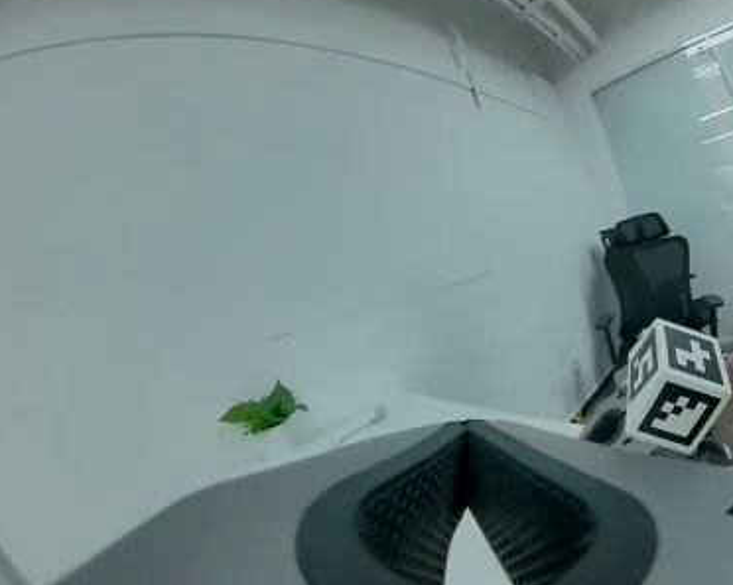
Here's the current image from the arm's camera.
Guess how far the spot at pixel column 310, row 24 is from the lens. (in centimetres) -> I'd say 108.9 cm.
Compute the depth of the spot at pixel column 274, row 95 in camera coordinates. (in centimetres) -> Roughly 98.9 cm.
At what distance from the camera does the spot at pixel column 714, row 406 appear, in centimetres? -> 11.3 cm, roughly.
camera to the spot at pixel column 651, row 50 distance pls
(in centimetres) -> Around 122.6 cm.
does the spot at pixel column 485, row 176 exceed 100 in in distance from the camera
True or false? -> False
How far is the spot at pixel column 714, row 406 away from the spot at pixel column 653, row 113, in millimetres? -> Straight line: 2808 mm.
